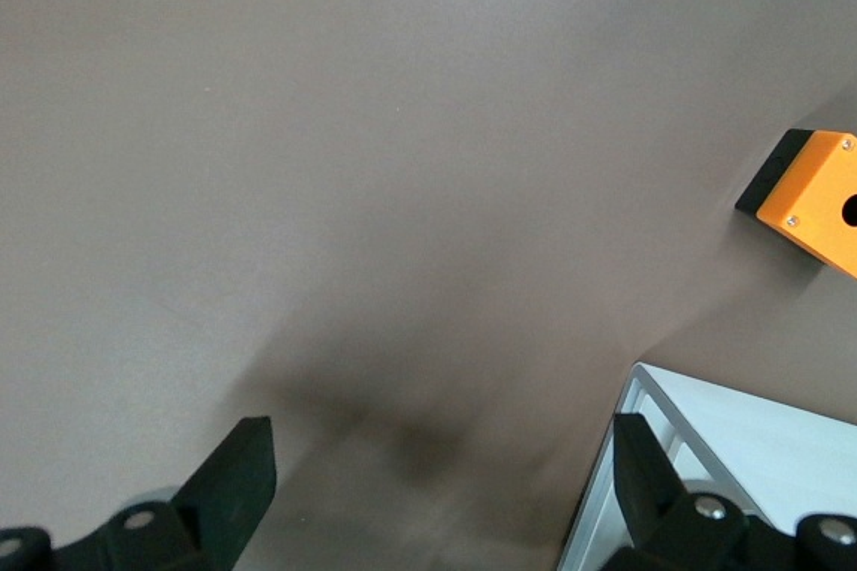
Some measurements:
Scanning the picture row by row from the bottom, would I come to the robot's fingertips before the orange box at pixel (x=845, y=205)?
Yes.
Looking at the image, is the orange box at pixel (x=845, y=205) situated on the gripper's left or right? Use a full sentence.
With respect to the fingers, the orange box at pixel (x=845, y=205) is located on the right.
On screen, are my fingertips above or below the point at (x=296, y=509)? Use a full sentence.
In the shot, the fingertips are above the point at (x=296, y=509).
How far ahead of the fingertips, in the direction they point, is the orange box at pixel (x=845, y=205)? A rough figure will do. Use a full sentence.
The remaining forward travel before the fingers are even with the orange box at pixel (x=845, y=205) is 21 cm.
